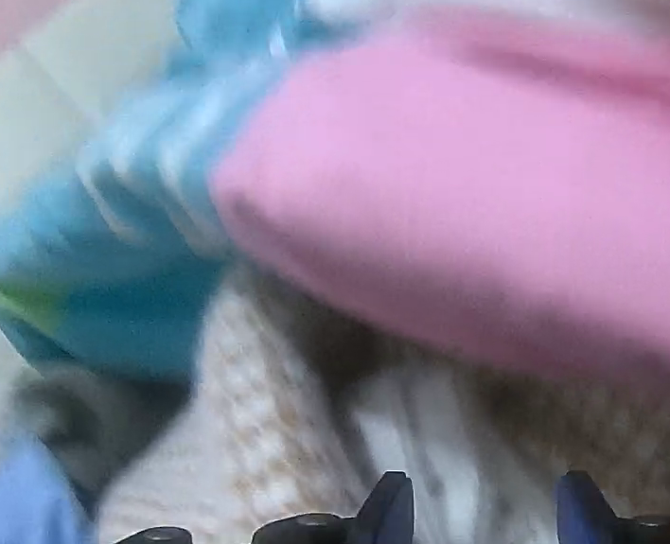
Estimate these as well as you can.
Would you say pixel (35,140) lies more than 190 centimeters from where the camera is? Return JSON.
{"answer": false}
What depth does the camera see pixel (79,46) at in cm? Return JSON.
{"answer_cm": 77.8}
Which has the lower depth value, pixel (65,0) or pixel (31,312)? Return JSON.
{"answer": "pixel (31,312)"}
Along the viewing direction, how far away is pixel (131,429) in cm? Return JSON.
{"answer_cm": 28.6}
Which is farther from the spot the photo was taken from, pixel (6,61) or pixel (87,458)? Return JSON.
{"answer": "pixel (6,61)"}
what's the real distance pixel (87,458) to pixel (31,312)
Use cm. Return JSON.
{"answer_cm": 6.5}
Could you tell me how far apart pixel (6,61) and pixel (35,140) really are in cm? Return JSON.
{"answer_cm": 10.5}
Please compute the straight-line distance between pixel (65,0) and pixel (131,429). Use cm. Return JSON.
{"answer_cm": 66.9}
